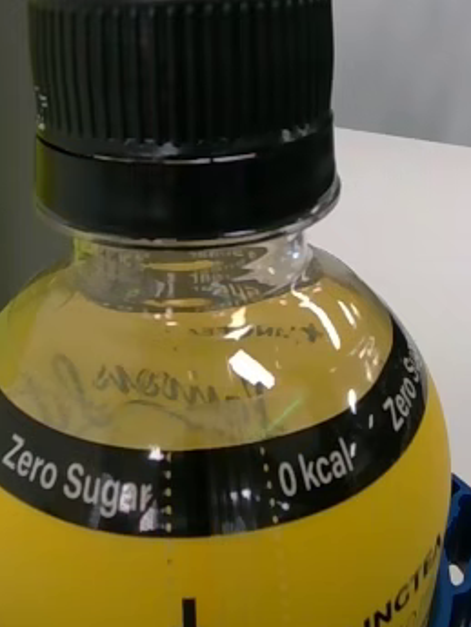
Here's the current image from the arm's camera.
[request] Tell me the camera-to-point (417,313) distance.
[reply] 423 millimetres.
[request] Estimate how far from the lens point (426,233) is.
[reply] 518 millimetres, roughly.
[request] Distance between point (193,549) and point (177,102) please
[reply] roughly 49 millimetres
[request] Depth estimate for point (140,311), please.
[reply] Roughly 89 millimetres.
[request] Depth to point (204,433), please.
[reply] 84 millimetres.
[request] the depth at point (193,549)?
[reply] Close to 82 millimetres.
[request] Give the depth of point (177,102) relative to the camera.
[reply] Point (177,102) sits about 75 millimetres away.
